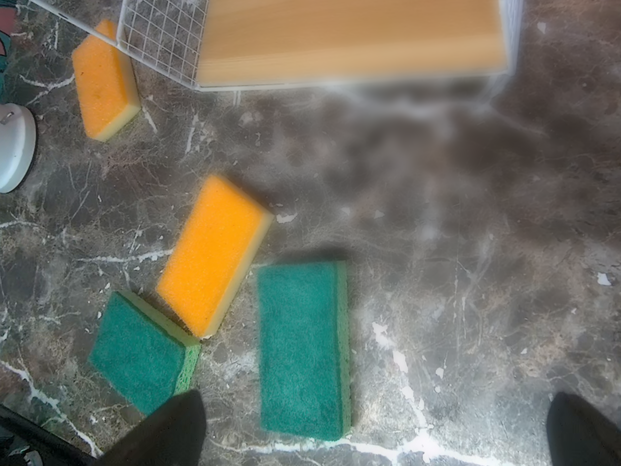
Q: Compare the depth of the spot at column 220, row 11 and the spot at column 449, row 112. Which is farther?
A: spot at column 220, row 11
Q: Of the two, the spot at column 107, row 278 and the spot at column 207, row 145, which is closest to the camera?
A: spot at column 207, row 145
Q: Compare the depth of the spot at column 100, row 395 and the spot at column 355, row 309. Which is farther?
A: spot at column 100, row 395
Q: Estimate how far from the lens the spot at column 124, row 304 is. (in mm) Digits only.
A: 391
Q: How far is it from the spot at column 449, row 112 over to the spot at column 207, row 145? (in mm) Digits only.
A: 241
